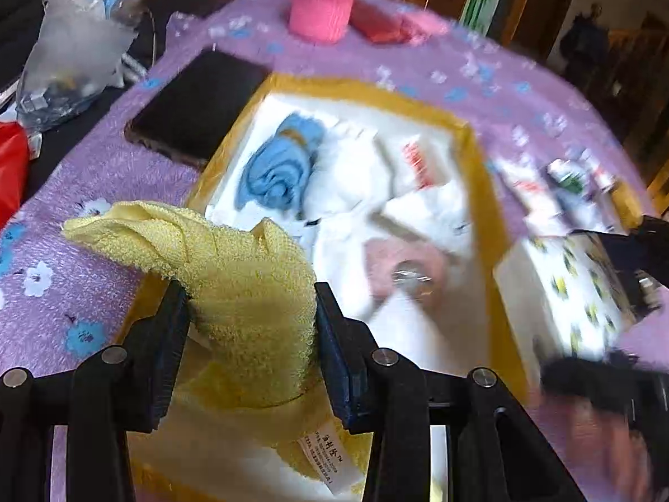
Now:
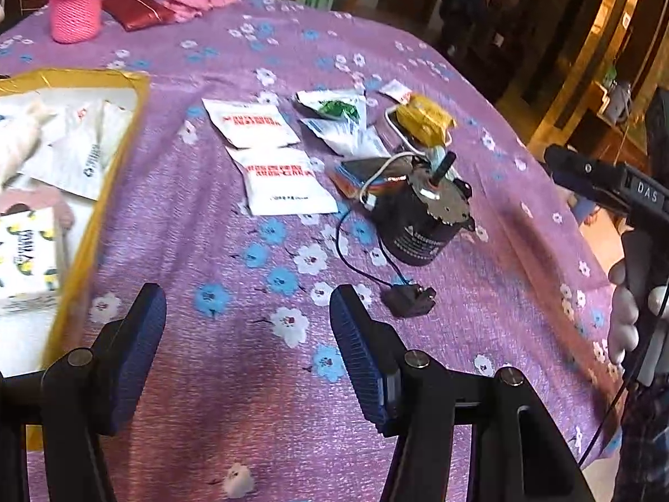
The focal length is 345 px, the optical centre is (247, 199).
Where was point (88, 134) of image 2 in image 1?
[457, 187]
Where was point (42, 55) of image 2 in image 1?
[287, 48]
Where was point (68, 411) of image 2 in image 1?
on the gripper
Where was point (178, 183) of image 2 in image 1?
hidden
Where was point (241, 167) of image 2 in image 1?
[536, 234]
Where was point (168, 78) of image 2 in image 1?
hidden
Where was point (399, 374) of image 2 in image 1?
on the gripper
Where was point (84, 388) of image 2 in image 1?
on the gripper
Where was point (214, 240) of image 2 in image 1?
hidden
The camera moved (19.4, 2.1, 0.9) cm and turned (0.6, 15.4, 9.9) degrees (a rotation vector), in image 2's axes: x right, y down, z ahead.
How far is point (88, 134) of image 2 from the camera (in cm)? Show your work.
In image 1: (457, 187)
Lens distortion: too large to triangulate
Depth by eye ≈ 22.3 cm
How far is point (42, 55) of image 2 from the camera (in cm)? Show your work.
In image 1: (287, 48)
Lens distortion: too large to triangulate
Depth by eye ≈ 36.9 cm
